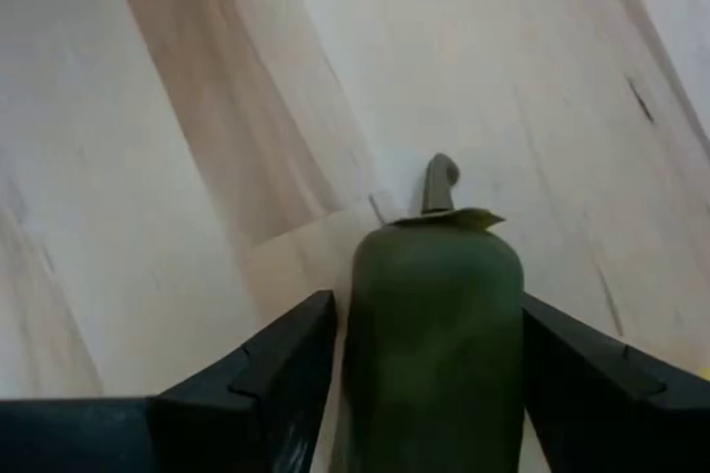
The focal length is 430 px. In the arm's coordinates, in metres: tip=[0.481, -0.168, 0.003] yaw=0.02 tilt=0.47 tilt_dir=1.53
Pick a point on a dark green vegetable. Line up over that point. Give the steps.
Dark green vegetable: at (438, 327)
Spot straight below the gripper: (420, 312)
Gap right in the picture ≈ 0.001 m
Gap up in the picture ≈ -0.002 m
Picture right, in the arm's axes = (cos(yaw), sin(yaw)) = (cos(0.02), sin(0.02)) = (1.000, 0.020)
Picture up, in the arm's axes = (-sin(yaw), cos(yaw)) = (-0.020, 1.000)
Move = gap right × picture right + gap up × picture up = 0.001 × (1.000, 0.020) + (-0.002) × (-0.020, 1.000) = (0.001, -0.002) m
Target = tip + move = (0.481, -0.168) + (0.001, -0.002) = (0.482, -0.170) m
Distance to move = √(0.001² + (-0.002)²) = 0.002 m
Lined up already (within 0.02 m)? 0.002 < 0.02, so yes
